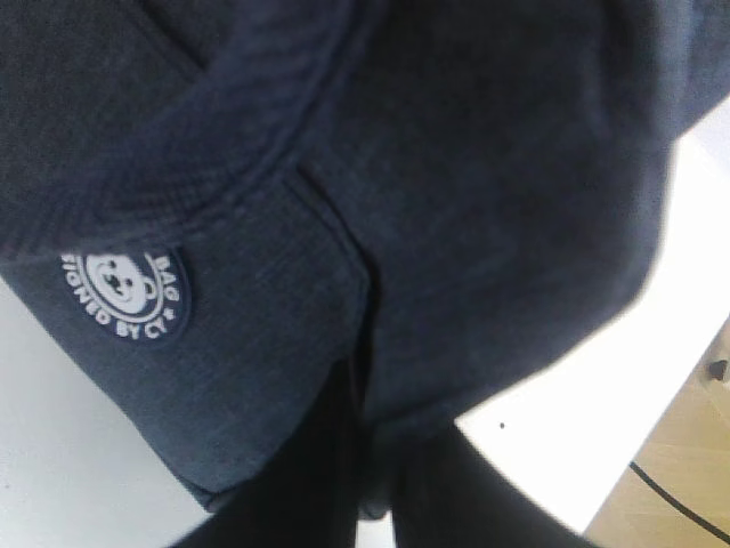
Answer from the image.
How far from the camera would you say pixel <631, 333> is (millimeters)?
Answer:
Maybe 301 mm.
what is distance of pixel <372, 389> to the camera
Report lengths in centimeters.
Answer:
Maybe 9.7 cm.
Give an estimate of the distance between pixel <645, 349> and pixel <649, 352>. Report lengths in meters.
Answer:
About 0.003 m apart.
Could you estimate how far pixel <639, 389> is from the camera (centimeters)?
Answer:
Around 29.4 cm.
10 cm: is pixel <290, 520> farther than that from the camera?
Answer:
no
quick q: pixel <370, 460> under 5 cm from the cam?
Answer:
no
